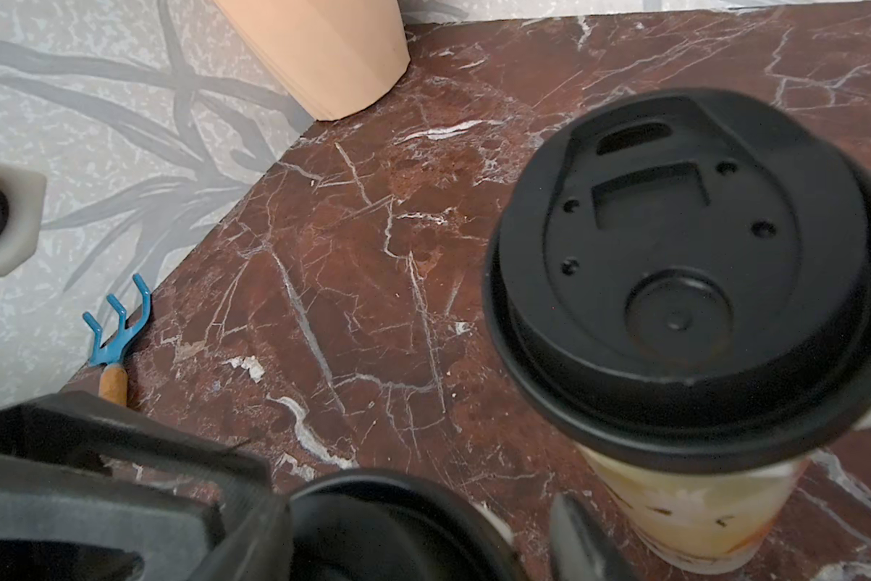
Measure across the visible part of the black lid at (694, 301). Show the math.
Physical size ≈ 7.8 cm
Opposite edges: (624, 460), (780, 111)
Apparent size = sqrt((780 - 624)^2 + (460 - 111)^2) = 382 px
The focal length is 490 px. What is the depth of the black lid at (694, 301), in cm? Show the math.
Distance from the camera = focal length * physical size / apparent size = 490 * 7.8 / 382 = 10.0 cm
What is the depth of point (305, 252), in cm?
47.8
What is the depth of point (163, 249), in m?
0.619
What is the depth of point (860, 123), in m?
0.311
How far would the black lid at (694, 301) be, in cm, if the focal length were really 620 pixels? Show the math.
Distance from the camera = focal length * physical size / apparent size = 620 * 7.8 / 382 = 12.7 cm
